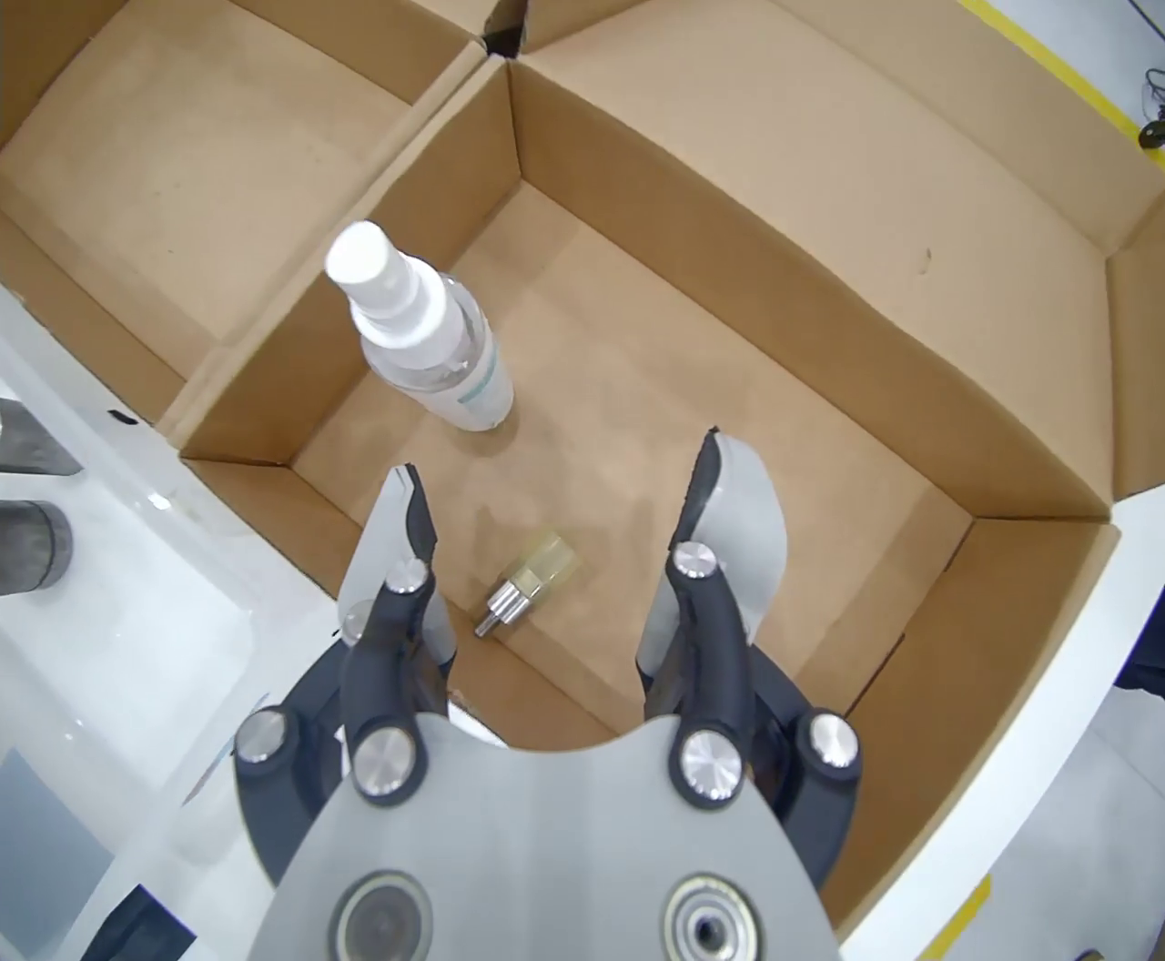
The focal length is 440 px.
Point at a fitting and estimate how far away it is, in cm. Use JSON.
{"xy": [531, 583], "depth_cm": 20.6}
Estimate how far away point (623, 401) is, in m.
0.225
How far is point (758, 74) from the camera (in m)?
0.203
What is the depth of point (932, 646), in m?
0.194
